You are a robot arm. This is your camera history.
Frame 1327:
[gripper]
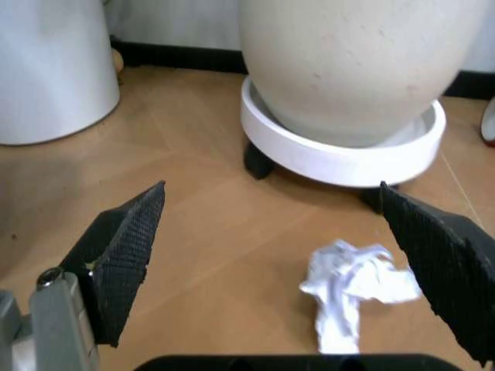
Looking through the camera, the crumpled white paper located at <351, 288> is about 28.1 cm away.
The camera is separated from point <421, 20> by 28.7 cm.
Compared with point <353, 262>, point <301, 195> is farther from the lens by 18.4 cm.
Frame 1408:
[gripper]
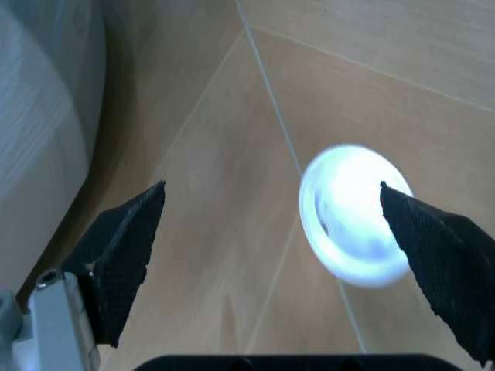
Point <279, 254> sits 21.0 cm from the camera.
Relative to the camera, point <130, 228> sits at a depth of 8.7 cm.
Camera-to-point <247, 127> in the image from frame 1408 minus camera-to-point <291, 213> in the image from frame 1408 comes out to 3.8 cm.
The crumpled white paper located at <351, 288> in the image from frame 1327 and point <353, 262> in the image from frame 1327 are 2.2 cm apart.
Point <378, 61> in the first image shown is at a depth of 30.7 cm.
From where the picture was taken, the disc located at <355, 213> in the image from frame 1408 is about 21.7 cm away.
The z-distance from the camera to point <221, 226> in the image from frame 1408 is 22.3 cm.
